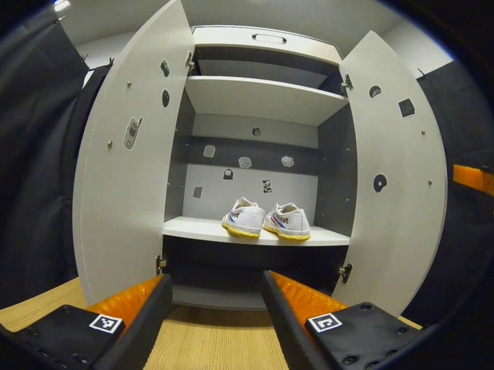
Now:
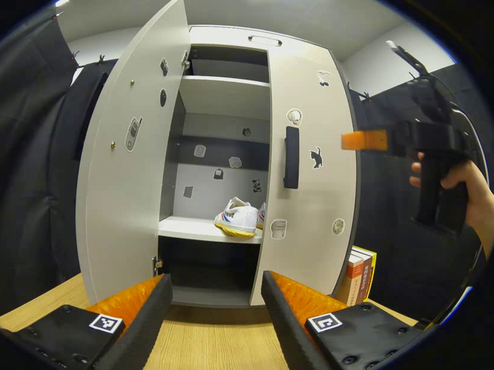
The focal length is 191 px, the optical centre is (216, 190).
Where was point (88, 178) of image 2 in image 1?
[85, 175]
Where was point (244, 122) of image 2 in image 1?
[253, 122]
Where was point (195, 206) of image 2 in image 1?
[204, 206]
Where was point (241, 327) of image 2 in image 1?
[244, 328]
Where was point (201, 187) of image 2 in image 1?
[211, 187]
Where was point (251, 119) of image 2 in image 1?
[260, 118]
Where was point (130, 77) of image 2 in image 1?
[127, 78]
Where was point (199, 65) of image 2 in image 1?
[206, 65]
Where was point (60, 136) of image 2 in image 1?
[71, 137]
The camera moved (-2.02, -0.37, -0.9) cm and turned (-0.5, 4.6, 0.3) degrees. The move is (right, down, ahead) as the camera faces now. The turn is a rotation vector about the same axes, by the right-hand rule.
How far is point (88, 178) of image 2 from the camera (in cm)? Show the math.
Match in image 1: (85, 175)
Lens distortion: too large to triangulate
Depth by eye ≈ 16.1 cm
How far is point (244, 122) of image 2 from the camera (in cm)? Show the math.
Match in image 1: (253, 122)
Lens distortion: too large to triangulate
Depth by eye ≈ 68.2 cm
